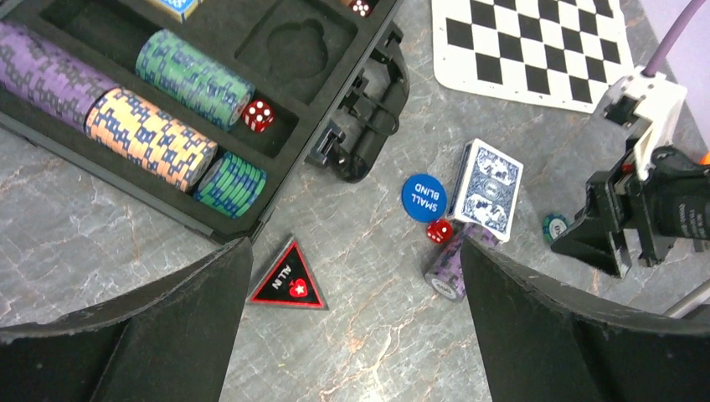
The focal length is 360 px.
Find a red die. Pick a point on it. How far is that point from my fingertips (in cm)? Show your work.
Where the fingertips would meet: pixel (355, 247), depth ≈ 14.9 cm
Red die: pixel (257, 115), depth ≈ 27.0 cm
Ahead = object depth - fingertip depth = 27.0 - 14.9 = 12.1 cm
Right of the fingertips ≈ -7.5 cm
Down from the fingertips ≈ -8.4 cm
Distance = √(ahead² + right² + down²) = √(12.1² + (-7.5)² + (-8.4)²) = 16.5 cm
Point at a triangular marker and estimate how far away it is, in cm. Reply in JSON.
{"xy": [287, 288], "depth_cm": 29.1}
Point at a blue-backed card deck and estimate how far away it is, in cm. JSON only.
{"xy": [484, 198], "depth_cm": 36.1}
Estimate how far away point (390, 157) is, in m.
0.356
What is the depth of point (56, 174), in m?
0.259
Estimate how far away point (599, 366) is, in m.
0.064
